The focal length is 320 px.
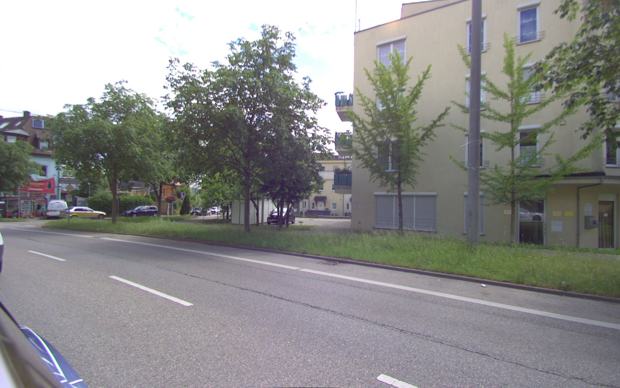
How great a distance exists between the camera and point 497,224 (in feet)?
51.4

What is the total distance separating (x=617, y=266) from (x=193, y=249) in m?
11.5

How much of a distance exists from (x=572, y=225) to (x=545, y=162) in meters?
2.91

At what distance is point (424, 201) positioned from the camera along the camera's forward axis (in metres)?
17.7

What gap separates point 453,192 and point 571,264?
10125 mm

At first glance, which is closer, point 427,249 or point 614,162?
point 427,249

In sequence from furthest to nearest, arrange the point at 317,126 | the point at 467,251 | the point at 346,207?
1. the point at 346,207
2. the point at 317,126
3. the point at 467,251

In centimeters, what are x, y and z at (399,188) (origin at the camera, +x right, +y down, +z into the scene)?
(445, -17, 1524)

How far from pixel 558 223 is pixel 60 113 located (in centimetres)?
2610

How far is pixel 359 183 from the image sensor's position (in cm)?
1974

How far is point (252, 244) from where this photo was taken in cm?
1167

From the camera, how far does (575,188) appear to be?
1408 centimetres

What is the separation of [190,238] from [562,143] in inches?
665

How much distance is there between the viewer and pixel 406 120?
42.8 ft

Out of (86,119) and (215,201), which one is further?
(215,201)

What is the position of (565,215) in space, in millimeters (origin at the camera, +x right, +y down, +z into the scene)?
(11505, 949, 14245)

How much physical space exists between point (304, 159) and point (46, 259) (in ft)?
29.9

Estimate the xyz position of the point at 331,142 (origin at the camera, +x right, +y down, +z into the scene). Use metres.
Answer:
(0.99, -1.86, 12.23)

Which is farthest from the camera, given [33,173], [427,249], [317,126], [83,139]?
[33,173]

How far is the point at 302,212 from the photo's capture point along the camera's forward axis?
50.6 meters

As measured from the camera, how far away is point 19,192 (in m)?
31.5

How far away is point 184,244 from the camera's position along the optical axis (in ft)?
41.5

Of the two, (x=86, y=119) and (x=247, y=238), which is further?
(x=86, y=119)
